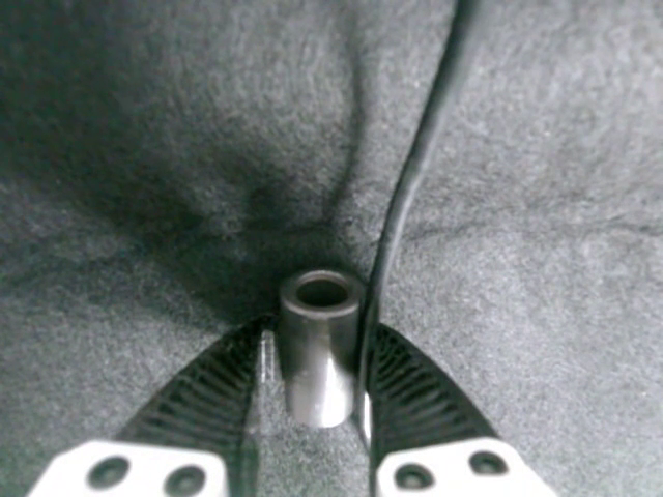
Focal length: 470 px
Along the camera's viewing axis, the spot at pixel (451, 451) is 8 centimetres out.
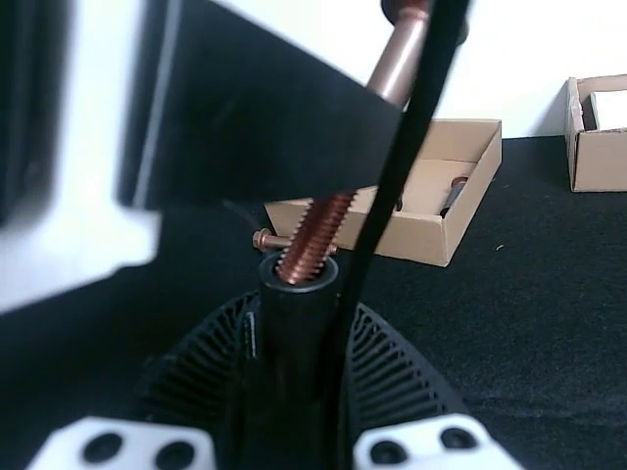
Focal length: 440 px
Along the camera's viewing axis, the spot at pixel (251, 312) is 11 centimetres out.
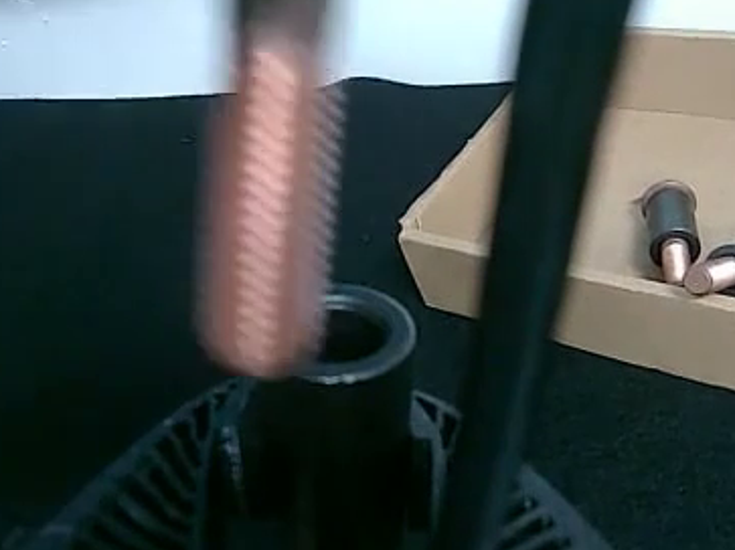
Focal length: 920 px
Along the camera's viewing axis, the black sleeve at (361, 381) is 11 centimetres out.
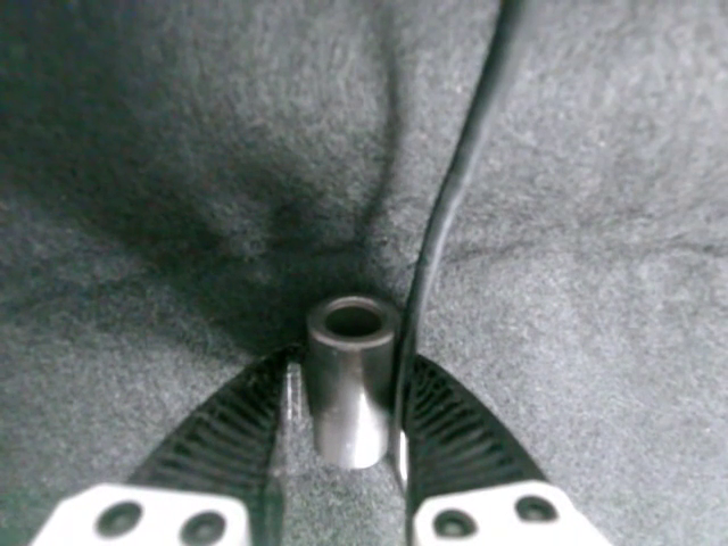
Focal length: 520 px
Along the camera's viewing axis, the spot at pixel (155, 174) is 11 centimetres out.
